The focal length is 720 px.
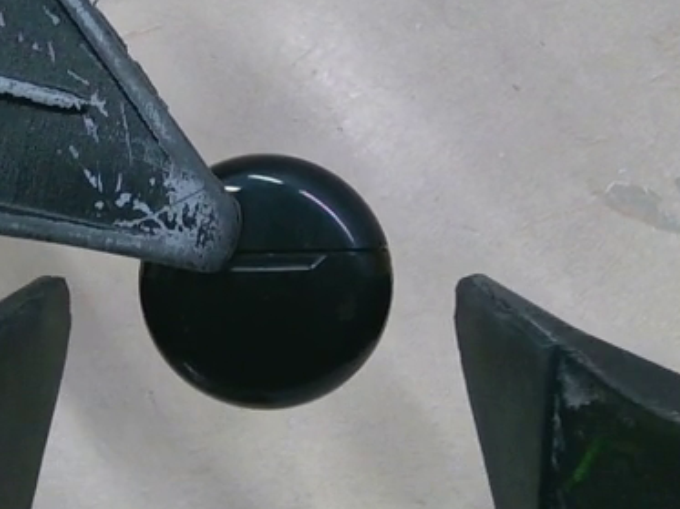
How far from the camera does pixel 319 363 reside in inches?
5.31

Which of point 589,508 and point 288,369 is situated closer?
point 589,508

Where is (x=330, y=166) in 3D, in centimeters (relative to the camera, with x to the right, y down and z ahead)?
(-0.4, -3.4, 27.8)

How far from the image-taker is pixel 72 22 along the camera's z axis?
110mm

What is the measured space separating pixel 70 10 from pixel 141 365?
172 millimetres

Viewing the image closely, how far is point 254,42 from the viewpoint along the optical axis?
0.290 metres

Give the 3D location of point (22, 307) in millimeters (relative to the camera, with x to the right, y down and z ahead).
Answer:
(-54, 9, 118)

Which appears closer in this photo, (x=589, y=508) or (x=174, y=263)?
(x=589, y=508)

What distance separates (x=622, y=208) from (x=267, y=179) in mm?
189

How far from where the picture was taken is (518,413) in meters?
0.117

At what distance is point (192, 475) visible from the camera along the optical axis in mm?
250

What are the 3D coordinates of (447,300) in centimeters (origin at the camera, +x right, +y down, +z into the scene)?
(3.8, 1.6, 26.7)

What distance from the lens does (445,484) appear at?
9.93 inches

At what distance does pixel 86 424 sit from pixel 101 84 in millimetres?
174

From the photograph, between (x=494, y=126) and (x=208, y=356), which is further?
(x=494, y=126)

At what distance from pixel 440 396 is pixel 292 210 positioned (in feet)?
0.483

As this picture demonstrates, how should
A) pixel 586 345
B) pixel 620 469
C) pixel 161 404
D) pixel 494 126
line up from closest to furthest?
pixel 620 469, pixel 586 345, pixel 161 404, pixel 494 126

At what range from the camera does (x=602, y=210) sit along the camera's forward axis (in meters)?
0.277

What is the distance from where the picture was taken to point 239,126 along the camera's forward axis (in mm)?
281

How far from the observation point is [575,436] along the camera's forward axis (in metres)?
0.096

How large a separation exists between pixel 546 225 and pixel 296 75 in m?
0.113

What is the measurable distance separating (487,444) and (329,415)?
12.7cm

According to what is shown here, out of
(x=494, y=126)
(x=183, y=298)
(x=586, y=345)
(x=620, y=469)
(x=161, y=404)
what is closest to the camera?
(x=620, y=469)
